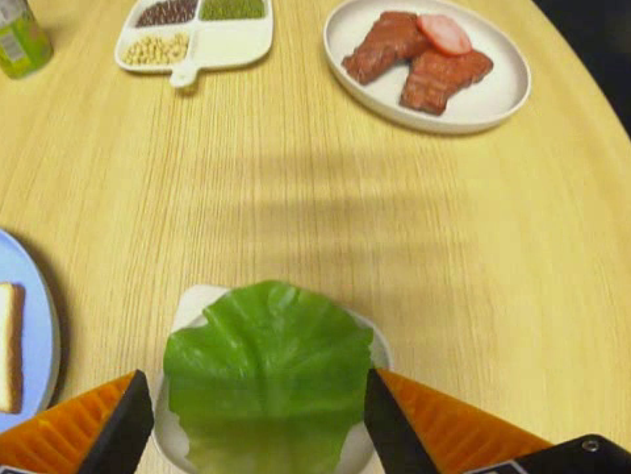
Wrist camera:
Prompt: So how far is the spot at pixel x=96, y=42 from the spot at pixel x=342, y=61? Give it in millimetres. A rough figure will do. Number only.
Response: 279

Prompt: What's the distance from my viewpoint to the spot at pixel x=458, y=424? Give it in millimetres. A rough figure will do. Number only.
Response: 111

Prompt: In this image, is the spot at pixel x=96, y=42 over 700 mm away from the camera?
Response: nope

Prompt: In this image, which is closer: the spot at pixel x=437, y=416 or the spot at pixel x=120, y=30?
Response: spot at pixel x=437, y=416

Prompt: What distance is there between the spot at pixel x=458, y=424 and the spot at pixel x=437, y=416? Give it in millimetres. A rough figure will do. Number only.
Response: 8

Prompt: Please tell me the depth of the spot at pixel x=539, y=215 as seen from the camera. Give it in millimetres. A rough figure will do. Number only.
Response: 313

